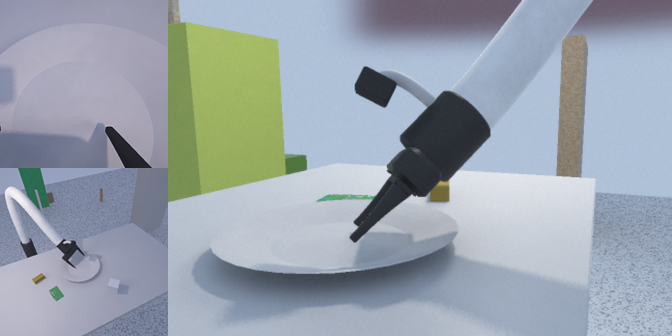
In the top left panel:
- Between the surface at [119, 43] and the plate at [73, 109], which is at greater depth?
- The surface at [119, 43].
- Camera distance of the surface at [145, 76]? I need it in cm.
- 17.4 cm.
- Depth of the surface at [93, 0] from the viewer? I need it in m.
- 0.248 m.
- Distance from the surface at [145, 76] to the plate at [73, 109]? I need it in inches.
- 3.5 in.
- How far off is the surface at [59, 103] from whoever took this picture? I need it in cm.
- 15.5 cm.
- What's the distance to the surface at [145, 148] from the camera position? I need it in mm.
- 145 mm.
